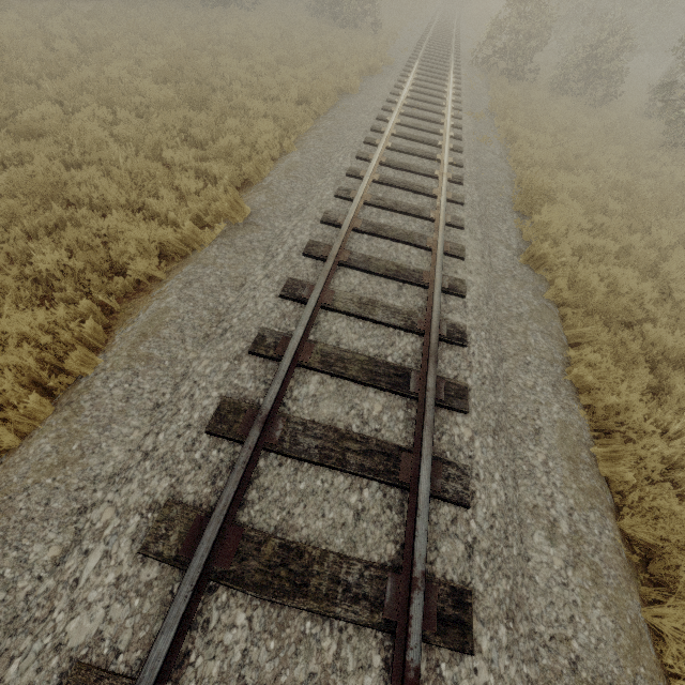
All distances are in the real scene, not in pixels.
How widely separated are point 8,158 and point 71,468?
6.94 m

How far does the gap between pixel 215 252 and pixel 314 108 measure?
25.2ft

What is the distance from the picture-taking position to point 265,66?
41.0ft

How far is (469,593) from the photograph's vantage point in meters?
2.62

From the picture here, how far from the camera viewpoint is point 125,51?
1137 centimetres

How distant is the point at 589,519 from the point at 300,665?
294 centimetres

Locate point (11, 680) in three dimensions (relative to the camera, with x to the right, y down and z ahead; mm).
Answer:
(-2004, 2043, 2072)

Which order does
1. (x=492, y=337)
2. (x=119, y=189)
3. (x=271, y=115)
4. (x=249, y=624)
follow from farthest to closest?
(x=271, y=115)
(x=119, y=189)
(x=492, y=337)
(x=249, y=624)

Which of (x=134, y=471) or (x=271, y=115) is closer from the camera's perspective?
(x=134, y=471)

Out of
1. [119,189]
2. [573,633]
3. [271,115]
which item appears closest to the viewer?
[573,633]

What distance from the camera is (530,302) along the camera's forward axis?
5477 millimetres

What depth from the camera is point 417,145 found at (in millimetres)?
8883

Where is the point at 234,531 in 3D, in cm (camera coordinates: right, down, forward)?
(-83, 146, 265)

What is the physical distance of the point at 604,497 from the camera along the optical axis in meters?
3.61

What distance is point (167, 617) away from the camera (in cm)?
215

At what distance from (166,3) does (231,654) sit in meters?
25.6

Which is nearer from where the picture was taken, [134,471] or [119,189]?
[134,471]

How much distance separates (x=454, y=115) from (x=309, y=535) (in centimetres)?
1265

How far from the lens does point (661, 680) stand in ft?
9.16

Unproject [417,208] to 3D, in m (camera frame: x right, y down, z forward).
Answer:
(1.44, -2.56, 6.53)

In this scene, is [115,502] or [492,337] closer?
[115,502]

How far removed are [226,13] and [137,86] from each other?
13.7 metres

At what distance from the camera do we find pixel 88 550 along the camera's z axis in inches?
100
